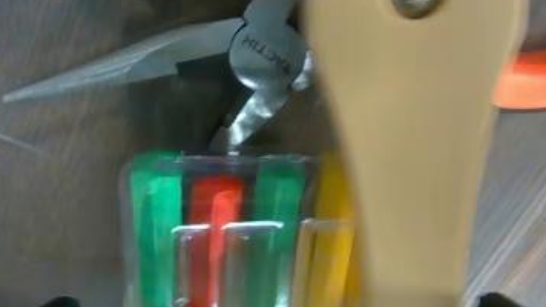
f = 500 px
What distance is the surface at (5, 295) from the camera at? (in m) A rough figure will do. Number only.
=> 0.14
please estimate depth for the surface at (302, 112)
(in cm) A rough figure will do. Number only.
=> 13
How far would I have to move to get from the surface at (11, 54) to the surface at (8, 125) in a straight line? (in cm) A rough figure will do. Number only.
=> 2
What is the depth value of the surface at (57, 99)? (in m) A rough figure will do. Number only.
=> 0.12
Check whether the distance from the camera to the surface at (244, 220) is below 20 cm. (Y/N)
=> Y
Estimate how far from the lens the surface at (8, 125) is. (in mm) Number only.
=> 125
